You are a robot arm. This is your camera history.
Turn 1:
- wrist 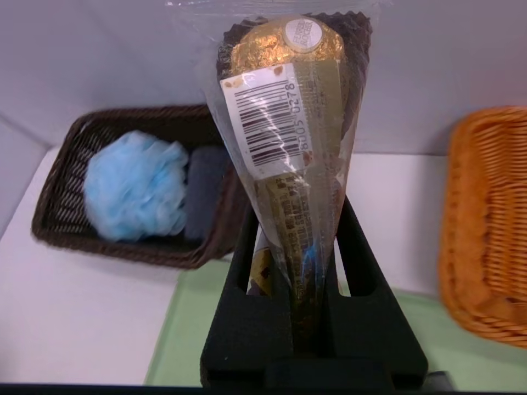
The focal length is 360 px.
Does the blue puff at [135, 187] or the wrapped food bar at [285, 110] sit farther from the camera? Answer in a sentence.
Between the blue puff at [135, 187] and the wrapped food bar at [285, 110], the greater distance from the camera belongs to the blue puff.
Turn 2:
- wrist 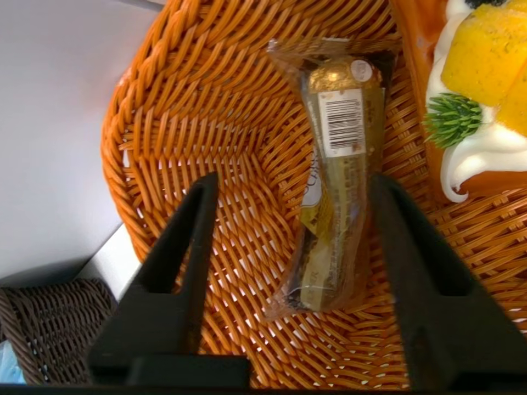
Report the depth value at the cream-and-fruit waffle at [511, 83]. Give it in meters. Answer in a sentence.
The cream-and-fruit waffle at [511, 83] appears at a camera distance of 0.090 m.
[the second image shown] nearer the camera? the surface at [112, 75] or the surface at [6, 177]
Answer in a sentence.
From the camera's viewpoint, the closer of the surface at [112, 75] and the surface at [6, 177] is the surface at [112, 75].
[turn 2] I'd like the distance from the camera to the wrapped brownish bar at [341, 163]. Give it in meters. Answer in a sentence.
The wrapped brownish bar at [341, 163] is at a depth of 0.145 m.
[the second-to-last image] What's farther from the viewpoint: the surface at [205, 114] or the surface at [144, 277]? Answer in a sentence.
Looking at the surface at [205, 114] and the surface at [144, 277], the one further back is the surface at [144, 277].
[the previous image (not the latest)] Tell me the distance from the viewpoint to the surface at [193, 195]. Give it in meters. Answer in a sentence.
From where the picture was taken, the surface at [193, 195] is about 0.434 m away.
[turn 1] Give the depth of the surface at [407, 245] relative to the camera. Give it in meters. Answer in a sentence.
Along the camera's viewing axis, the surface at [407, 245] is 0.381 m out.
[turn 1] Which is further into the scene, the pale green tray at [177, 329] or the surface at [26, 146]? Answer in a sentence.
Looking at the pale green tray at [177, 329] and the surface at [26, 146], the one further back is the surface at [26, 146].
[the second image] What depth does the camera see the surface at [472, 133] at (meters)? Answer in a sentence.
Looking through the camera, the surface at [472, 133] is about 0.104 m away.
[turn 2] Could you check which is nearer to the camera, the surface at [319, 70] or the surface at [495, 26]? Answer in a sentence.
Between the surface at [319, 70] and the surface at [495, 26], the one more in the foreground is the surface at [495, 26].
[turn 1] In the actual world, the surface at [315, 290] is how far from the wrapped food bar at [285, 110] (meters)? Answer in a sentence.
The Euclidean distance from the surface at [315, 290] to the wrapped food bar at [285, 110] measures 0.038 m.
